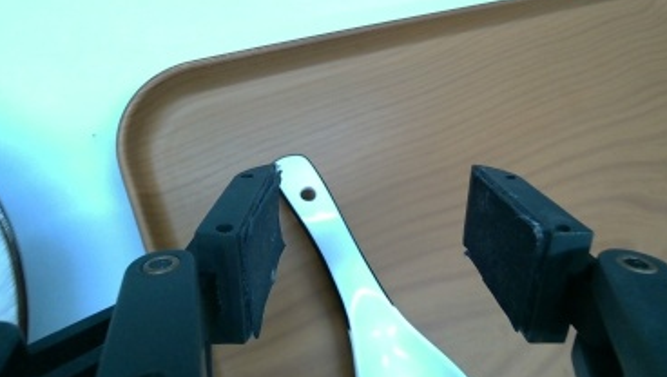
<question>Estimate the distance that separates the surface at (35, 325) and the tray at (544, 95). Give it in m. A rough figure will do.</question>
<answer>0.24 m</answer>
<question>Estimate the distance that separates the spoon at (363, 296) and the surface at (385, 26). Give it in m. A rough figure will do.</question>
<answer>0.12 m</answer>
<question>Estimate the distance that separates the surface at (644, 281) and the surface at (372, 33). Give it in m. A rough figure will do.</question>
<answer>0.15 m</answer>
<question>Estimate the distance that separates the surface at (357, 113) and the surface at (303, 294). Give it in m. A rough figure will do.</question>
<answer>0.08 m</answer>
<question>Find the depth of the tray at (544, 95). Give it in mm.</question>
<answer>203 mm</answer>
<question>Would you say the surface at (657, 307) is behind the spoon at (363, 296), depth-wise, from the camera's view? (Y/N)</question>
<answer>N</answer>
